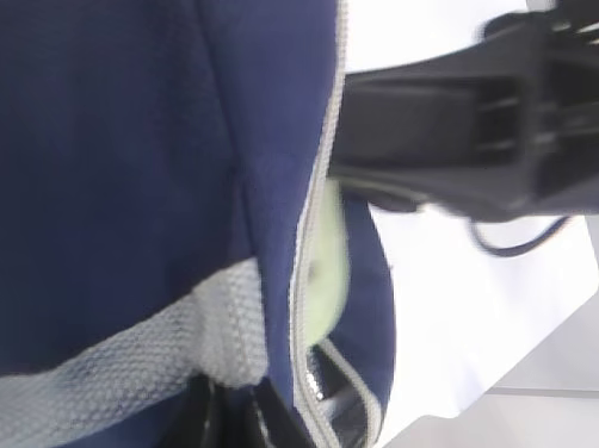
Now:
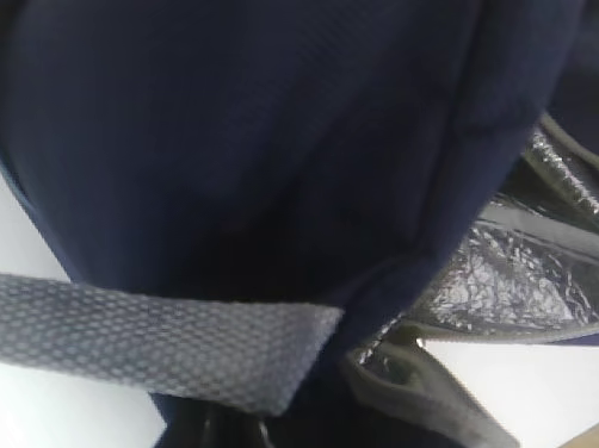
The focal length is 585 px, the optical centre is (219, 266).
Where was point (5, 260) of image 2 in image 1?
out of view
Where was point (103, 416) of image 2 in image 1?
out of view
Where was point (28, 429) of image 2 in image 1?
out of view
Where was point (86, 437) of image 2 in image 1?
out of view
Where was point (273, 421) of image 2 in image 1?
on the gripper
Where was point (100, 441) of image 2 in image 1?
out of view
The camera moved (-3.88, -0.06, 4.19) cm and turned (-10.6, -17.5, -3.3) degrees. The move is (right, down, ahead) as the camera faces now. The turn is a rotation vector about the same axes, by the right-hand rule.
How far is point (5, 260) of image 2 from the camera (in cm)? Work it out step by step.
Same point in image 1: out of view, so can't triangulate
Depth by eye ≈ 22.5 cm
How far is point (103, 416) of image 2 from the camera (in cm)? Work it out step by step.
Same point in image 1: out of view, so can't triangulate
Depth by eye ≈ 24.3 cm
